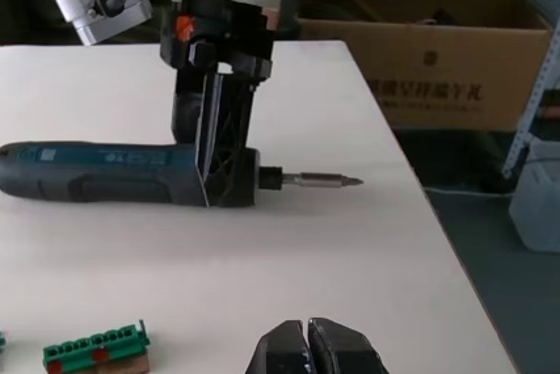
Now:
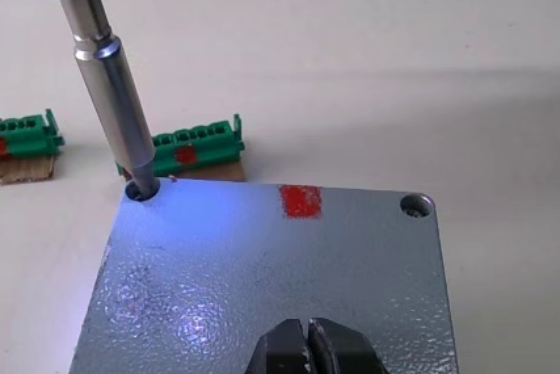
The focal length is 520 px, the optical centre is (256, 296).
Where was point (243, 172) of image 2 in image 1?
[148, 363]
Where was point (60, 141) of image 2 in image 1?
[2, 341]
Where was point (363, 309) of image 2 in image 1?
out of view
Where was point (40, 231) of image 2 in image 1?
out of view
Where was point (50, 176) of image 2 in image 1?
out of view
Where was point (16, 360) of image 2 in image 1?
out of view
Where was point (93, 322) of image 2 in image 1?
out of view
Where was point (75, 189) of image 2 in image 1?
out of view
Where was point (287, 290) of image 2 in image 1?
out of view
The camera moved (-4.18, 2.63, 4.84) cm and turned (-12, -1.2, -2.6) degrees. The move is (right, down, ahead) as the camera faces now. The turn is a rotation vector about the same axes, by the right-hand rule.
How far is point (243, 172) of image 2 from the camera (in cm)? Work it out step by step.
Match in image 1: (148, 363)
Lens distortion: small
Without the rotation = (148, 363) rotated by (12, 1.2, 2.6) degrees = (159, 249)
Disparity in x = 159 - 243 = -84 px
Pixels from centre = 159 - 256 = -97 px
Depth = (focal length * move right - pixels from centre * move ahead) / disparity = (520 * (-4.18) - (-97) * 4.84) / (-84) = (-2173.6 - (-469.48)) / (-84) = -1704.12 / (-84) = 20.3 cm
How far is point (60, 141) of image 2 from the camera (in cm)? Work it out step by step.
Match in image 1: (2, 341)
Lens distortion: small
Without the rotation = (2, 341) rotated by (12, 1.2, 2.6) degrees = (15, 220)
Disparity in y = 220 - 141 = 79 px
Pixels from centre = 220 - 296 = -76 px
Depth = (focal length * move down - pixels from centre * move ahead) / disparity = (520 * 2.63 - (-76) * 4.84) / 79 = (1367.6 - (-367.84)) / 79 = 1735.44 / 79 = 22.0 cm
